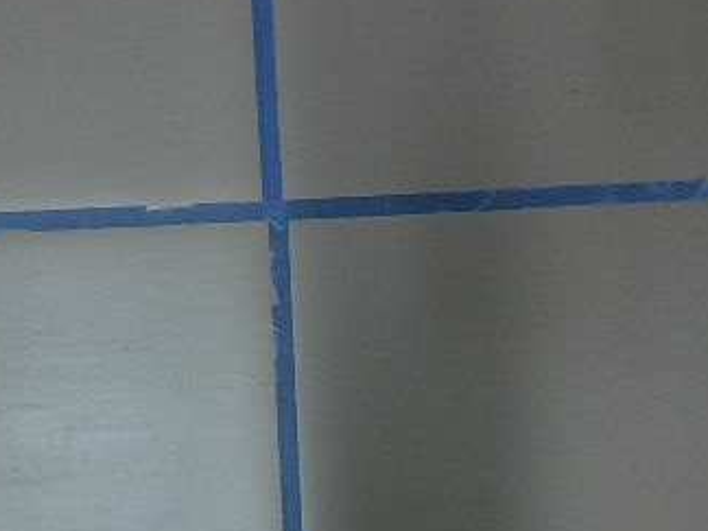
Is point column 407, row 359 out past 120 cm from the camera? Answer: no
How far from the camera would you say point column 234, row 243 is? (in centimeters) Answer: 50.0 cm
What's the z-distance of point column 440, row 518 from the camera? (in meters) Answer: 0.513 m
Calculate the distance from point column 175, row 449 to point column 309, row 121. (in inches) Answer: 6.9 in
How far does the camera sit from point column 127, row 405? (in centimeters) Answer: 49.8 cm
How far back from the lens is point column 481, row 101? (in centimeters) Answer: 50.8 cm
